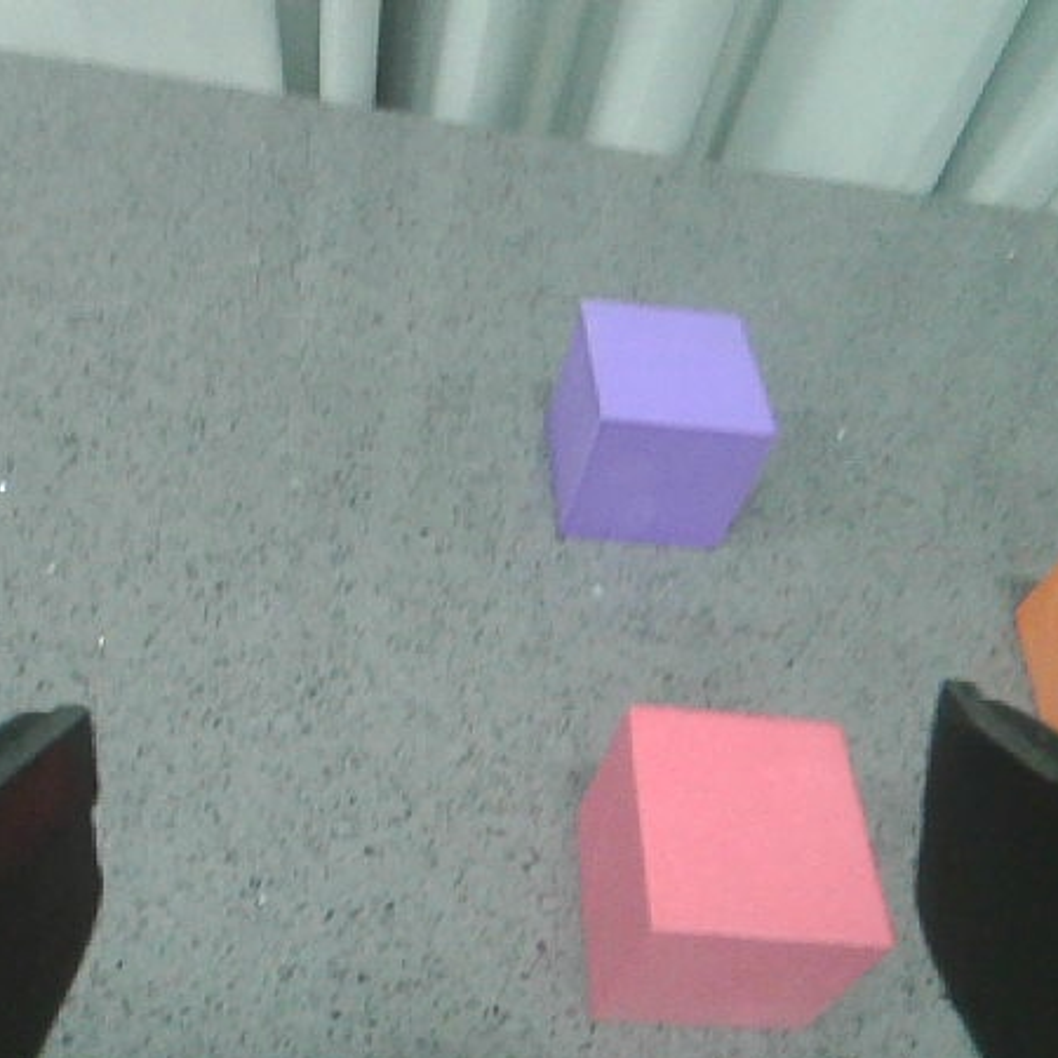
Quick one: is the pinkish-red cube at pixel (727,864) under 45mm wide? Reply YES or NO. NO
